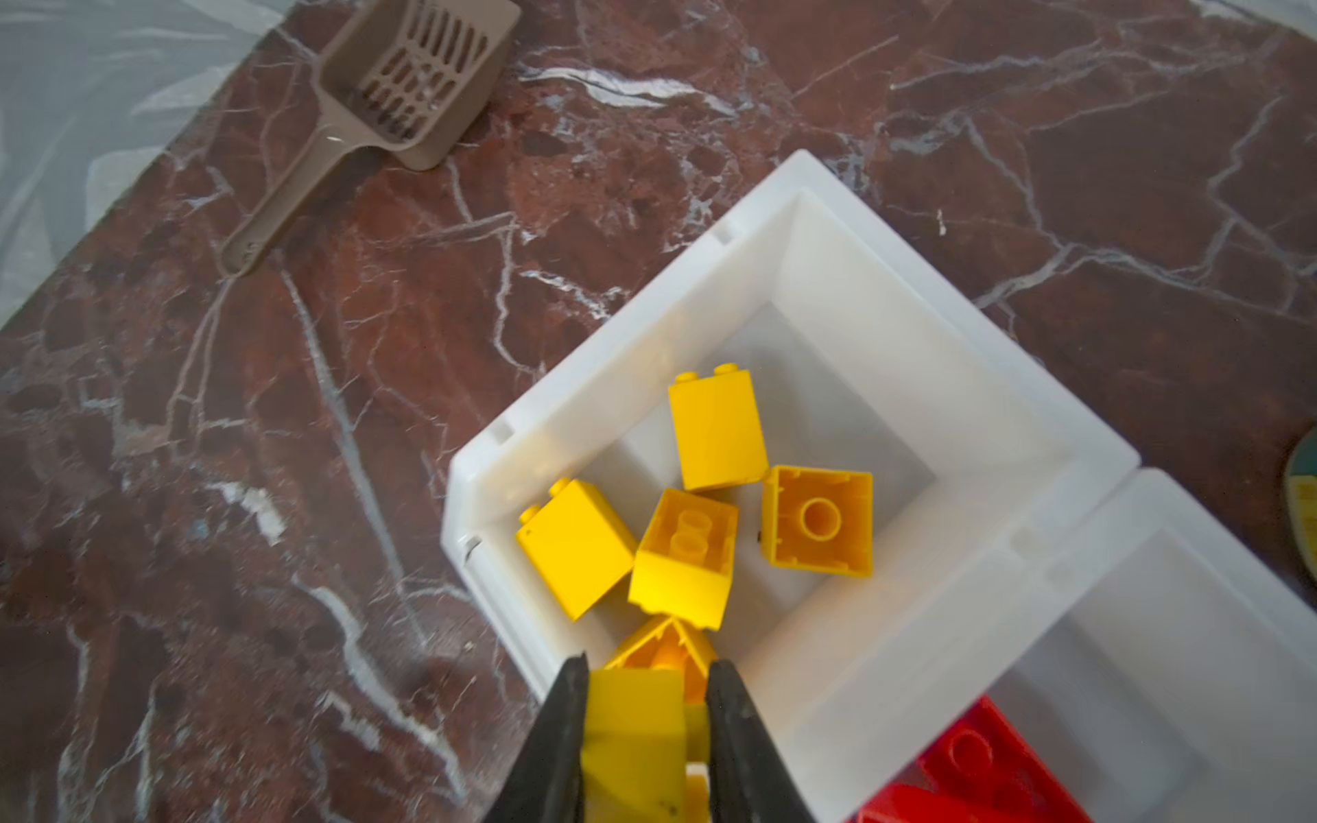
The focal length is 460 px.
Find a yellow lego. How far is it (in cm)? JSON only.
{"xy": [715, 413], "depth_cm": 17.7}
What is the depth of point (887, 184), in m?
0.219
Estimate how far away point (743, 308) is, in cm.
19.3
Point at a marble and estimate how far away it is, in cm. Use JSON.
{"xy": [254, 661], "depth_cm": 22.1}
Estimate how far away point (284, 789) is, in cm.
20.8
